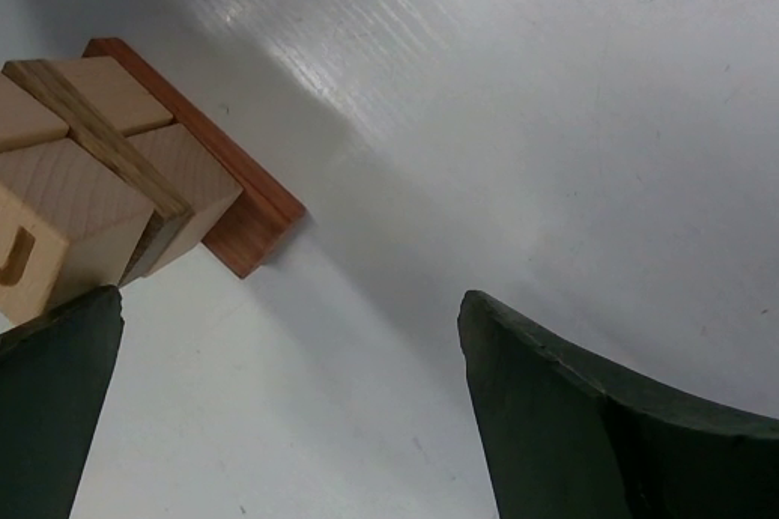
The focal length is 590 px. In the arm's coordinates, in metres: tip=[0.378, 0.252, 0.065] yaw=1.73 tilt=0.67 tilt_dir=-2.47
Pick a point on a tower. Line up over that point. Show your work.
Tower: at (42, 179)
Where the gripper would land: (351, 242)
Error right in the picture ≈ -0.045 m
Error up in the picture ≈ 0.034 m
Picture right, in the arm's axes = (cos(yaw), sin(yaw)) = (cos(1.73), sin(1.73)) = (-0.159, 0.987)
Picture up, in the arm's axes = (-sin(yaw), cos(yaw)) = (-0.987, -0.159)
Move = error right × picture right + error up × picture up = -0.045 × (-0.159, 0.987) + 0.034 × (-0.987, -0.159) = (-0.026, -0.050) m
Target = tip + move = (0.378, 0.252) + (-0.026, -0.050) = (0.352, 0.202) m
Distance to move = √((-0.026)² + (-0.050)²) = 0.056 m
Lined up already (within 0.02 m)? 0.056 ≥ 0.02, so no
